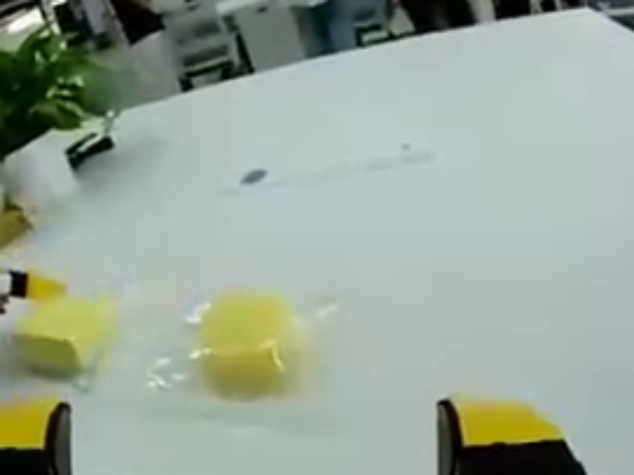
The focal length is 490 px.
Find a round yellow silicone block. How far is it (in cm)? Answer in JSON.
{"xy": [253, 345], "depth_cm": 34.4}
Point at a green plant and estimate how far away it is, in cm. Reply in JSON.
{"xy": [12, 94], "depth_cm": 78.2}
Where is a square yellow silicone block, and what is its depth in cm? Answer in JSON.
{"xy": [66, 333], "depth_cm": 42.0}
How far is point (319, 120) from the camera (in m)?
0.801
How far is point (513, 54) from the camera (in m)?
0.787
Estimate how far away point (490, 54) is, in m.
0.818
